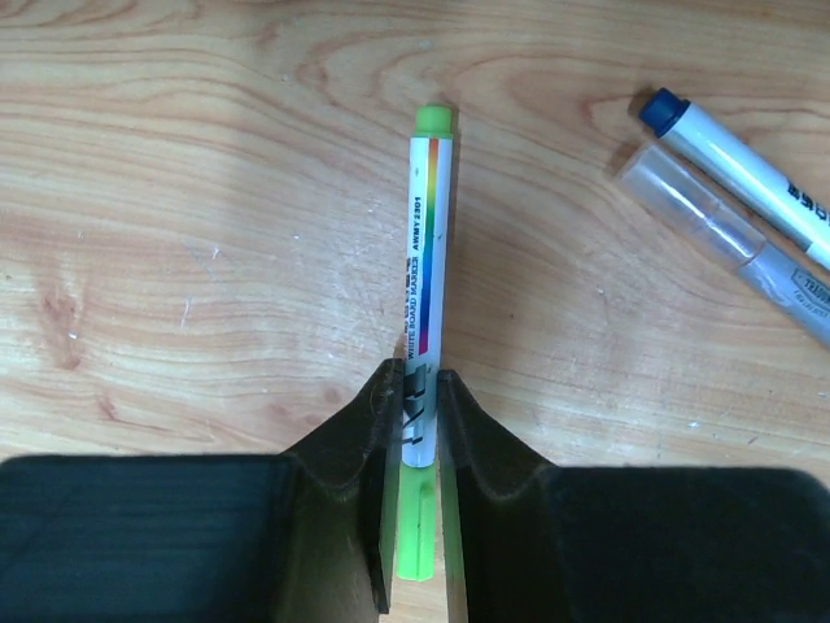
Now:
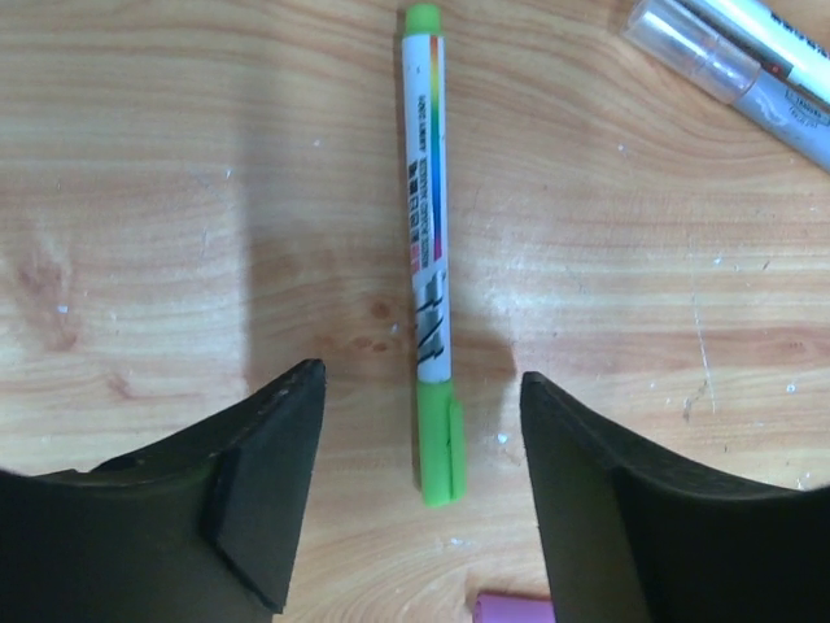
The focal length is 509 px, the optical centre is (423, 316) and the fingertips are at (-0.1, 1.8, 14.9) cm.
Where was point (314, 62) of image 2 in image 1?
[303, 164]
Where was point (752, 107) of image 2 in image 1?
[753, 280]
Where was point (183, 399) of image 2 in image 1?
[155, 431]
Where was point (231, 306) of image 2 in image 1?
[204, 364]
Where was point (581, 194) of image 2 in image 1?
[549, 329]
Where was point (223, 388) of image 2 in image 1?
[188, 430]
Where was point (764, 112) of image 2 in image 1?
[765, 289]
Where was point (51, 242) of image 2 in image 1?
[71, 280]
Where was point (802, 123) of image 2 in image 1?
[809, 309]
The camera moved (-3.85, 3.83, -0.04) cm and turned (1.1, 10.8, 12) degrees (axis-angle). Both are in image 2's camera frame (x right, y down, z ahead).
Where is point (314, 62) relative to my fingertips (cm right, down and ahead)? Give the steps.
Same point in image 1: (303, 164)
Lens distortion: small
With the camera's turn undone = (303, 164) rotated by (-1.1, -10.8, -12) degrees = (166, 205)
Parallax in x = 166 - 314 = -148 px
Pixels from centre = 166 - 423 = -257 px
Depth = (focal length * move right - pixels from centre * move ahead) / parallax = (509 * (-3.85) - (-257) * (-0.04)) / (-148) = (-1959.65 - 10.28) / (-148) = -1969.93 / (-148) = 13.3 cm
Right of the camera = (x - centre x) * depth / focal length = (314 - 423) * 13.3 / 509 = -2.8 cm
Down from the camera = (y - centre y) * depth / focal length = (62 - 316) * 13.3 / 509 = -6.6 cm
From the fingertips = (right, down, depth) - fingertips = (-2.8, -6.6, 13.3) - (-0.1, 1.8, 14.9) = (-2.7, -8.4, -1.6) cm
Between the fingers? no
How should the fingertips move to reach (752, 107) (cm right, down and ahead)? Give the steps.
Same point in image 1: (753, 280)
Lens distortion: small
With the camera's turn undone = (753, 280) rotated by (-1.1, -10.8, -12) degrees = (618, 241)
Parallax in x = 618 - 752 = -134 px
Pixels from centre = 618 - 423 = 195 px
Depth = (focal length * move right - pixels from centre * move ahead) / parallax = (509 * (-3.85) - 195 * (-0.04)) / (-134) = (-1959.65 - (-7.8)) / (-134) = -1951.85 / (-134) = 14.6 cm
Right of the camera ≈ 9.6 cm
Down from the camera ≈ -6.1 cm
From the fingertips = (right, down, depth) - fingertips = (9.6, -6.1, 14.6) - (-0.1, 1.8, 14.9) = (9.7, -7.9, -0.3) cm
Between the fingers? no
